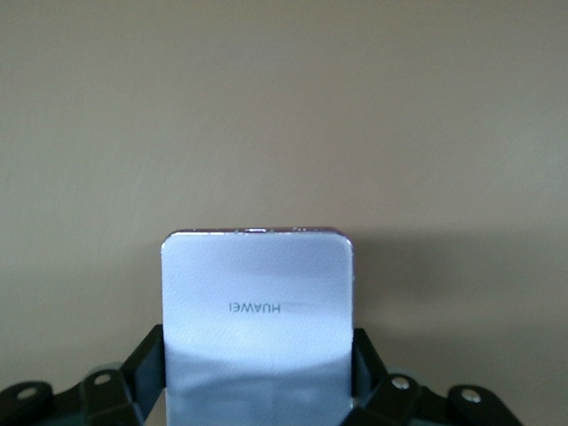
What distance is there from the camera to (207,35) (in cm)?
17.4

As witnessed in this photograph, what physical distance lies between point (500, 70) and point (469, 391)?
151mm

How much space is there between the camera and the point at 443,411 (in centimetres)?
10.0

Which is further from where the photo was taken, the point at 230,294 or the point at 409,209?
the point at 409,209

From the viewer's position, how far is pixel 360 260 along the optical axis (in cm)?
16.8

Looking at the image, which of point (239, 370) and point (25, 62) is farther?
point (25, 62)

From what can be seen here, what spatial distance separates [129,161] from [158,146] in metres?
0.017

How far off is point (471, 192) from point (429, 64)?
6.7 centimetres

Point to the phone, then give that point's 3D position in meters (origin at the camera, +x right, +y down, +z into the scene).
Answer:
(256, 329), at (-0.011, 0.043, 0.128)

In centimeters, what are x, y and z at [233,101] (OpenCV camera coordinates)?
(-2.6, -5.7, 17.2)

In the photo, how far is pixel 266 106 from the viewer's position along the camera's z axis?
172mm

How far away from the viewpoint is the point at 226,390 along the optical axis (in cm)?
12.8

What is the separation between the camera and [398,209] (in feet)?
0.552

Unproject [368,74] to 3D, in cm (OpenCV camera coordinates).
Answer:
(4.1, -7.0, 17.1)

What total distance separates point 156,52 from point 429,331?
0.195m

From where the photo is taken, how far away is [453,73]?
0.170 metres

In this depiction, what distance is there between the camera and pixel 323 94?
171mm

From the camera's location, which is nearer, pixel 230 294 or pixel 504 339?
pixel 230 294
